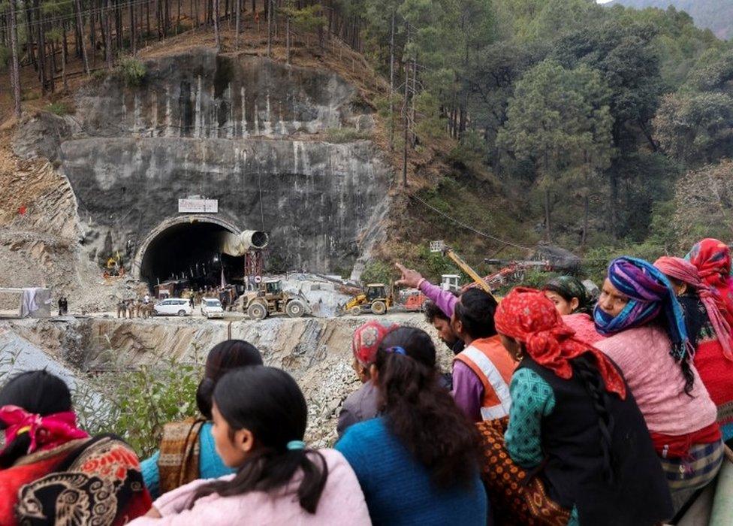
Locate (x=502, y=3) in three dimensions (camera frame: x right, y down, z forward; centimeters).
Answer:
(970, -1857, 4597)

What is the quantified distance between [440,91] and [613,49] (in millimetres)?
8159

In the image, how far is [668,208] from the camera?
25641 mm

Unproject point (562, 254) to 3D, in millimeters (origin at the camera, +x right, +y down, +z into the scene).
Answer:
(7466, -328, 24422)

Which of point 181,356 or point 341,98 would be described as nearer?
point 181,356

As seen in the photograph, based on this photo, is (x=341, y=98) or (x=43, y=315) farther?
(x=341, y=98)

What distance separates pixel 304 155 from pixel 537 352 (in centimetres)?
2385

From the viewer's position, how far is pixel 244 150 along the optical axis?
25422 millimetres

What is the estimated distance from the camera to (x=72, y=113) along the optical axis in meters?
26.7

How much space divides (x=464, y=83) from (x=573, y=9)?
41.0 ft

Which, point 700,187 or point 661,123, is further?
point 661,123

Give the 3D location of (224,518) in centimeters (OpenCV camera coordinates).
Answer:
(-37, 66, 167)

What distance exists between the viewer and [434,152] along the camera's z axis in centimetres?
2847

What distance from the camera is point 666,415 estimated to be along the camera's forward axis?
2.64 m

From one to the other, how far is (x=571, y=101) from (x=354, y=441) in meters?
26.4

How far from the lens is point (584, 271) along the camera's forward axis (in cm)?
2391

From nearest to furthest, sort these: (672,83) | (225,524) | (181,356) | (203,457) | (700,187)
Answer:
(225,524) < (203,457) < (181,356) < (700,187) < (672,83)

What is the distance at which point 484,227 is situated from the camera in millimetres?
26797

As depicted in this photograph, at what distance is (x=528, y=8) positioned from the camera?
47.8m

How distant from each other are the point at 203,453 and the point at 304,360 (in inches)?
639

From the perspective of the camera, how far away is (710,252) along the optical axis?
151 inches

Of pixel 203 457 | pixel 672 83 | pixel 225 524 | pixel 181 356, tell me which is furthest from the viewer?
pixel 672 83

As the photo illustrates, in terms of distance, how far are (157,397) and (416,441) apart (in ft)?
7.44
